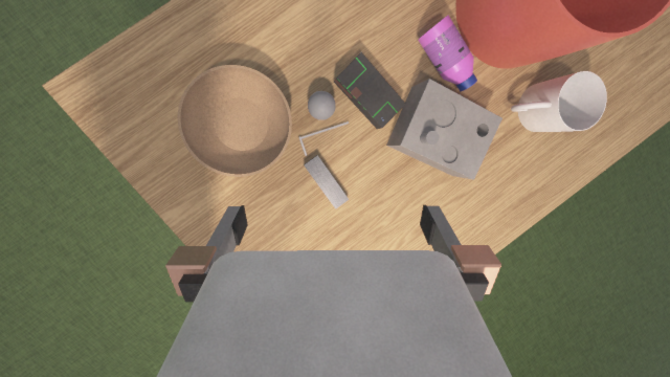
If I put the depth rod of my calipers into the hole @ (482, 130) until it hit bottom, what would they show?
2.4 cm
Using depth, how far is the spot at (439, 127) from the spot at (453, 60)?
10.4 cm
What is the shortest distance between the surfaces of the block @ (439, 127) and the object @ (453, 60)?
2.1 cm
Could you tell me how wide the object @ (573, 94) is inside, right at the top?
8.8 cm
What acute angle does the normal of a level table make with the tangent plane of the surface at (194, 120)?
40 degrees
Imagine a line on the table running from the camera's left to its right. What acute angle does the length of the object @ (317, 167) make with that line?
55 degrees
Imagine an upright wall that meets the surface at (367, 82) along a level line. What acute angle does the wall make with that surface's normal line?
0 degrees
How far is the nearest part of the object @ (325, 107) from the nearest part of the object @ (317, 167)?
5.5 cm
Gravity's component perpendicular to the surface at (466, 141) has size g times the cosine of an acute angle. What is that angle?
0 degrees
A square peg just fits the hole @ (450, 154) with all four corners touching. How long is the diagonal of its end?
2.8 cm
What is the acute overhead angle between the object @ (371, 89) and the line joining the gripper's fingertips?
45 degrees
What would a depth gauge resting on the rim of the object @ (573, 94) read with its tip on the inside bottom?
7.7 cm
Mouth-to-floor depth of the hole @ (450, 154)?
0.4 cm
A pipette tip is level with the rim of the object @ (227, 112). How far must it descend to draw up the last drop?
4.2 cm
